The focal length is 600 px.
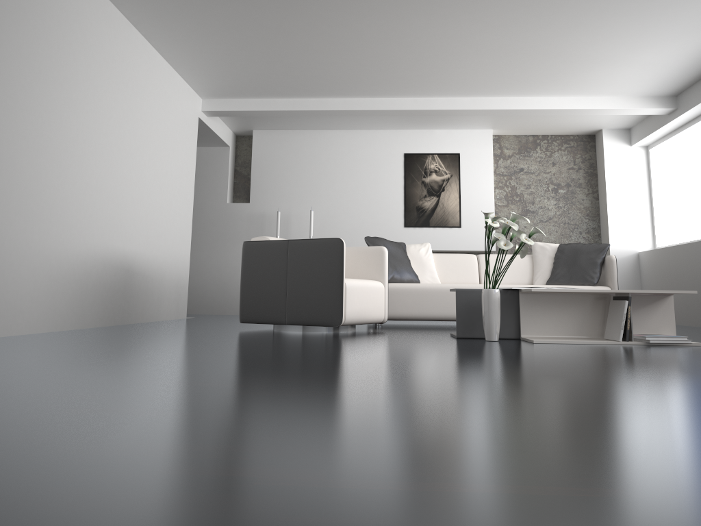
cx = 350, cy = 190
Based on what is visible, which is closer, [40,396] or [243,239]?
[40,396]

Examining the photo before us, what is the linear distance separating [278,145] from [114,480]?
297 inches

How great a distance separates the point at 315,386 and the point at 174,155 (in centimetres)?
483

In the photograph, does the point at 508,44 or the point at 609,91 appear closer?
the point at 508,44

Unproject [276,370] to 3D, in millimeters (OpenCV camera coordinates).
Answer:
(-249, 610, 2039)

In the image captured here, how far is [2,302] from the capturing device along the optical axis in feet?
11.2

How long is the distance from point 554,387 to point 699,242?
5370 mm

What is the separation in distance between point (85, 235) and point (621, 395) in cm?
380

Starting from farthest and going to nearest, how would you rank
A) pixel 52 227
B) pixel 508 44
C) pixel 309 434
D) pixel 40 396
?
pixel 508 44, pixel 52 227, pixel 40 396, pixel 309 434

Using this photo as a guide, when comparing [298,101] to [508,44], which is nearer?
[508,44]

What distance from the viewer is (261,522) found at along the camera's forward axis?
0.67m

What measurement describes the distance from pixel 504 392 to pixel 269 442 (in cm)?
82

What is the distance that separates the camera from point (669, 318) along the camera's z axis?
380cm

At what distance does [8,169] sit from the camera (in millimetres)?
3458

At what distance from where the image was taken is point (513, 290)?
389 centimetres

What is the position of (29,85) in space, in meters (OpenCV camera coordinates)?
(-1.95, -0.64, 3.65)

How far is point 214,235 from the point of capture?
809 cm

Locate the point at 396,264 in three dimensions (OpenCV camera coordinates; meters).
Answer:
(0.43, 0.69, 5.65)

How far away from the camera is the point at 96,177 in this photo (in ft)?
14.7

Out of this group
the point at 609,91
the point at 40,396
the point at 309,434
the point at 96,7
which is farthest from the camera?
the point at 609,91

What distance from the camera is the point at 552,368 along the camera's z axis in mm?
2222

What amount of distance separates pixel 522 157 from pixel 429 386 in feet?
22.9

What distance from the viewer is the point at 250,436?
3.54 ft
